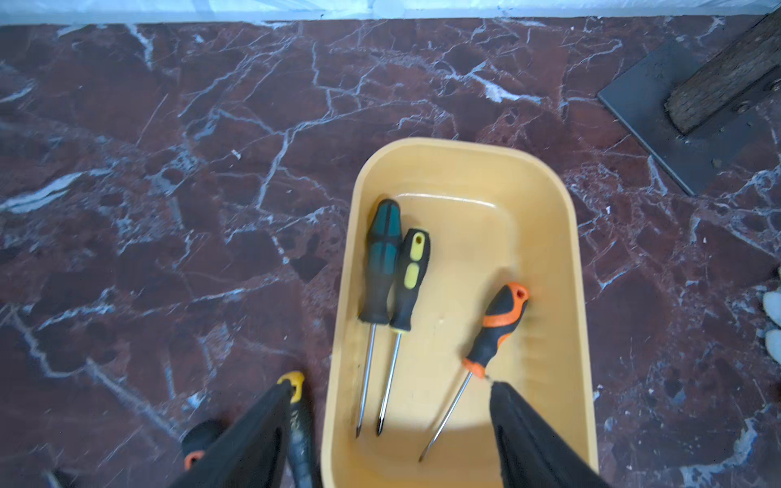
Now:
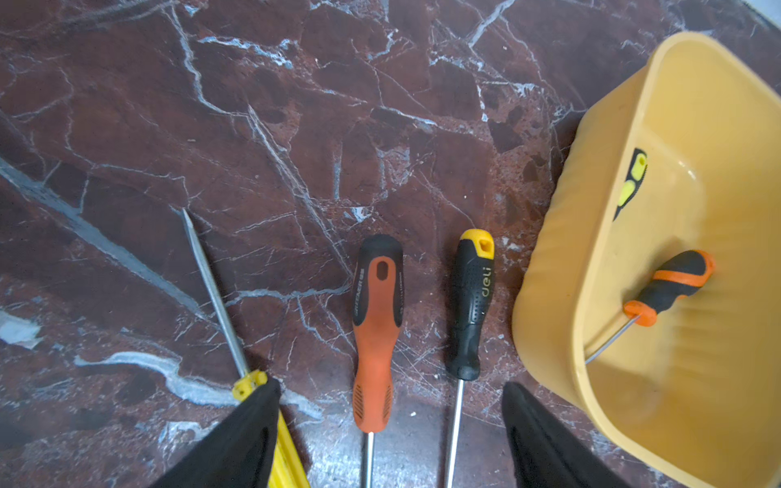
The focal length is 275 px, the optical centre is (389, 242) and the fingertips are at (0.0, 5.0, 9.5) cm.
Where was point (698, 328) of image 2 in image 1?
[534, 358]
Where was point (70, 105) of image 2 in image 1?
out of view
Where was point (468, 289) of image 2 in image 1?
[285, 434]
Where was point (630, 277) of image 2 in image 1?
[462, 330]
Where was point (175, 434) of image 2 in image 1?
out of view
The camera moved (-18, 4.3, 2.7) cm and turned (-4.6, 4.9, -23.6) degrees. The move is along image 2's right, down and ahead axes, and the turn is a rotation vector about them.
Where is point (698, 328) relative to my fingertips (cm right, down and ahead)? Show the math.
Same point in image 1: (534, 358)
Lens distortion: small
With the camera's turn undone = (534, 358) rotated by (4.6, -4.9, 23.6) degrees = (452, 370)
Parallax in x = 452 - 698 = -246 px
Pixels from centre = 452 - 389 = 63 px
Depth = (focal length * move right - pixels from centre * move ahead) / parallax = (275 * (-18) - 63 * 2.7) / (-246) = (-4950 - 170.1) / (-246) = -5120.1 / (-246) = 20.8 cm
Right of the camera ≈ 23.5 cm
Down from the camera ≈ 6.2 cm
From the fingertips = (right, down, depth) - fingertips = (23.5, 6.2, 20.8) - (0.0, 5.0, 9.5) = (23.5, 1.2, 11.3) cm
Would closing now pinch that exact spot? no
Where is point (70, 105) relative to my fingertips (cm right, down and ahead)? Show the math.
Same point in image 1: out of view, so can't triangulate
Estimated depth ≈ 14.9 cm
Right of the camera ≈ -17.4 cm
Down from the camera ≈ -7.0 cm
From the fingertips = (right, down, depth) - fingertips = (-17.4, -7.0, 14.9) - (0.0, 5.0, 9.5) = (-17.4, -12.0, 5.4) cm
Would closing now pinch that exact spot? no
